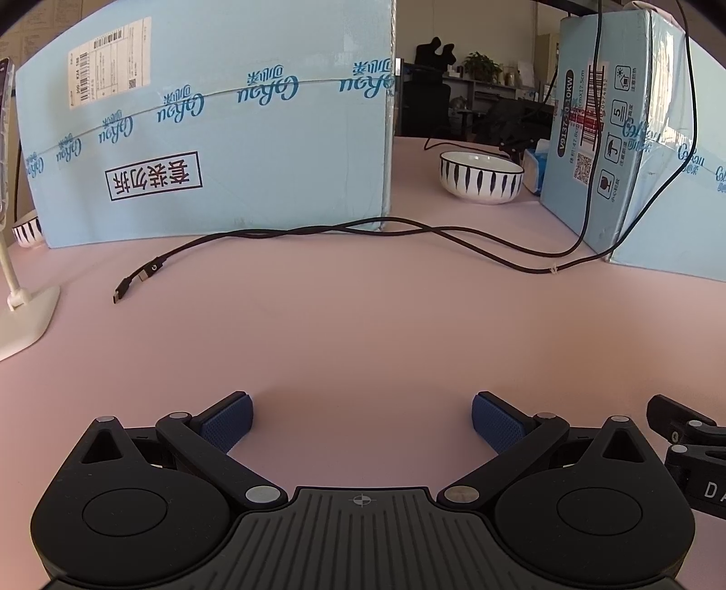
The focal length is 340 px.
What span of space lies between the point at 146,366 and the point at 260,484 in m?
0.144

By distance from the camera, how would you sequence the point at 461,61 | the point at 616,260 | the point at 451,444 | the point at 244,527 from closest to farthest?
the point at 244,527 → the point at 451,444 → the point at 616,260 → the point at 461,61

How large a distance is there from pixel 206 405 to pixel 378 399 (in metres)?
0.083

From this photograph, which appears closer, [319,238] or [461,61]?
[319,238]

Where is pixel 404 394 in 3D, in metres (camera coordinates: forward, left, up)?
(0.158, -0.020, -0.039)

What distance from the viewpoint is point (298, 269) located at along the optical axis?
24.7 centimetres

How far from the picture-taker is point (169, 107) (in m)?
0.223

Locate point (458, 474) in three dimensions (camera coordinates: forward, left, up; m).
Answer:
(0.123, -0.039, -0.066)

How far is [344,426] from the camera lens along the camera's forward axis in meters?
0.143

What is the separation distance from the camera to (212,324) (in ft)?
0.640

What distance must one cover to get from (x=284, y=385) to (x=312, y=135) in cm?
19.5

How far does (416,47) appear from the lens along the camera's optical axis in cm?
273.2

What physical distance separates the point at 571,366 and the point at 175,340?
0.237 m

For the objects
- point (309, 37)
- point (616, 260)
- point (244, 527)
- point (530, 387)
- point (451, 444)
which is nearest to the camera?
point (244, 527)

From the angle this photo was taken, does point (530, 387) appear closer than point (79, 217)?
Yes

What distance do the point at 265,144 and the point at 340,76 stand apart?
0.084 m

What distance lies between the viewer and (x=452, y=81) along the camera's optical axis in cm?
281.9

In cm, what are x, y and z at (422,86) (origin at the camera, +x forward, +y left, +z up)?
(249.9, -52.7, 203.6)

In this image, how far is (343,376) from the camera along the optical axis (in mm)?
166

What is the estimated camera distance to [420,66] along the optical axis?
8.323 feet

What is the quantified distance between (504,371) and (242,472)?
0.145m

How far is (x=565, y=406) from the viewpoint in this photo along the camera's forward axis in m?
0.148
